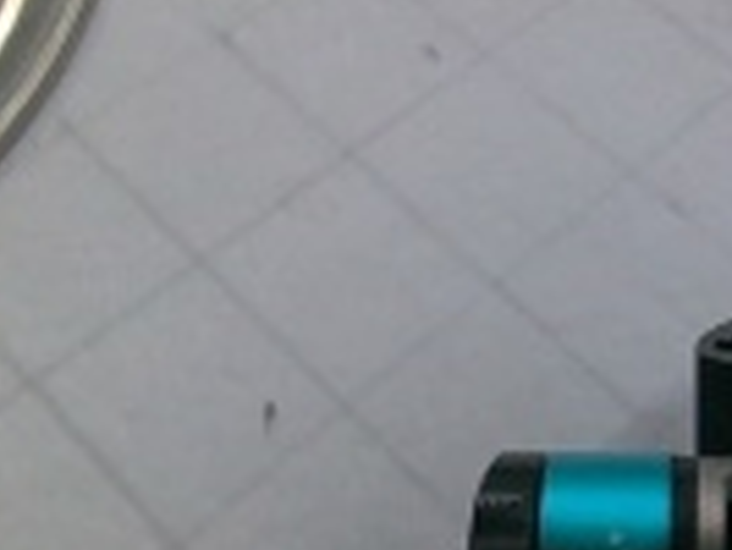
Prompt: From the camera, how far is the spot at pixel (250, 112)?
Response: 5.7 in

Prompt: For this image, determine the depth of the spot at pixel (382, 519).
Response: 4.5 in

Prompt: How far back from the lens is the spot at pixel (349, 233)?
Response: 5.2 in

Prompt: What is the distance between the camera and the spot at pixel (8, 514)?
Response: 4.8 in

